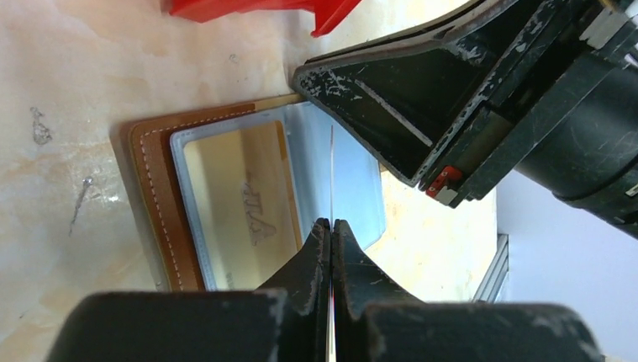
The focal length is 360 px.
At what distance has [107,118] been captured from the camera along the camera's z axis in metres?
0.121

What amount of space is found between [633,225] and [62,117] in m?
0.207

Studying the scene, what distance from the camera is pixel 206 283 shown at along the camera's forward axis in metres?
0.149

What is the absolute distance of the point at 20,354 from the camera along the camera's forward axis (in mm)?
105

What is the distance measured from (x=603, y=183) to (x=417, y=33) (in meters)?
0.095

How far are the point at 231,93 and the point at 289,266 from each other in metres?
0.093

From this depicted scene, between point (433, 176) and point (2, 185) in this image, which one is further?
point (433, 176)

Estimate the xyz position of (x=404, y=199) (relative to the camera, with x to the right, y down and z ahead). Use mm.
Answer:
(74, 16, 309)

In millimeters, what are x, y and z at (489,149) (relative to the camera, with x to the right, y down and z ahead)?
(66, -12, 138)

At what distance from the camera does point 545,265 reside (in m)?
0.672

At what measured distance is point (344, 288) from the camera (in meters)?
0.080

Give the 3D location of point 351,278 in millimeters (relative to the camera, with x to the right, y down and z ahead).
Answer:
(8, 23, 87)

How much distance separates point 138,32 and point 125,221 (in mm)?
66

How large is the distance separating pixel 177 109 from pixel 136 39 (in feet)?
0.089

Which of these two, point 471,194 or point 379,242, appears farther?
point 379,242

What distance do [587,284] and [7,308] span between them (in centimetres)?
79.9

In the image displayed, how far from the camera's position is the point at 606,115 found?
12.2 centimetres

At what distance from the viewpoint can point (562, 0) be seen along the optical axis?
10.4 cm

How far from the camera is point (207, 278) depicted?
0.490ft

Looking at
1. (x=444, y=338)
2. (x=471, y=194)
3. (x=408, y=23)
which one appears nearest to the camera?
(x=444, y=338)

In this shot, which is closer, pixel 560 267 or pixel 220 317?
pixel 220 317

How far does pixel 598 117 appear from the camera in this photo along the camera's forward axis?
12.2 cm

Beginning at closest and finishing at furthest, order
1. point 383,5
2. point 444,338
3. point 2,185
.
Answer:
point 444,338
point 2,185
point 383,5
